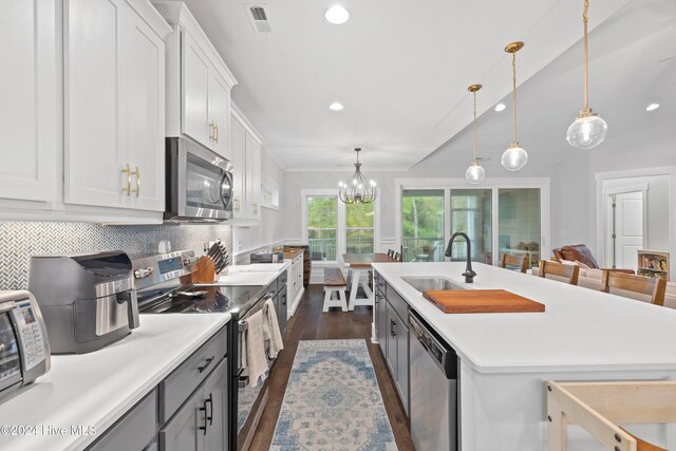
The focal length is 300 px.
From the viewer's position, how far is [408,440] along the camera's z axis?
1879 mm

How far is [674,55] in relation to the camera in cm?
352

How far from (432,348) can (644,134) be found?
6.25 metres

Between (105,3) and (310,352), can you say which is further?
(310,352)

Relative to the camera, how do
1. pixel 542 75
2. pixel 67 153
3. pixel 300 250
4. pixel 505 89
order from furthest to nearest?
pixel 300 250
pixel 542 75
pixel 505 89
pixel 67 153

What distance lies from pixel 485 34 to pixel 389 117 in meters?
1.63

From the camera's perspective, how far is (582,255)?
4762 mm

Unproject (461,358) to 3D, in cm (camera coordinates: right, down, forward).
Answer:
(44, 48, 109)

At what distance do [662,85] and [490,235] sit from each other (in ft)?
12.2

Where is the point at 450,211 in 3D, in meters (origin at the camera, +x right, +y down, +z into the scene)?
(2.59, -0.32, 6.99)

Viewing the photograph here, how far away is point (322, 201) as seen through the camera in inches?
274

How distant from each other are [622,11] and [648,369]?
3.39 metres

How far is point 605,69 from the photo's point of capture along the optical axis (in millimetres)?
3812

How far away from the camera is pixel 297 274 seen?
5.12 metres

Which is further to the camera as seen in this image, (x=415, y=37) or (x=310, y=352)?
(x=310, y=352)

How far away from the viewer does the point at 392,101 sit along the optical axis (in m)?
3.17

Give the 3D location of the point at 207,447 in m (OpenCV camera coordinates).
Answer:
(-0.55, 0.93, 1.27)

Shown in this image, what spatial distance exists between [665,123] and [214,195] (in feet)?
22.0

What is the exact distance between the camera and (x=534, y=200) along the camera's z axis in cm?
697

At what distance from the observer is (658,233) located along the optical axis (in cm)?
482

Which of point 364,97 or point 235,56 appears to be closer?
point 235,56

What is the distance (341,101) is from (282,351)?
2.67 meters

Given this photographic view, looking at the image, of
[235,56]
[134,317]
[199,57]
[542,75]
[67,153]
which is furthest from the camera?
[542,75]
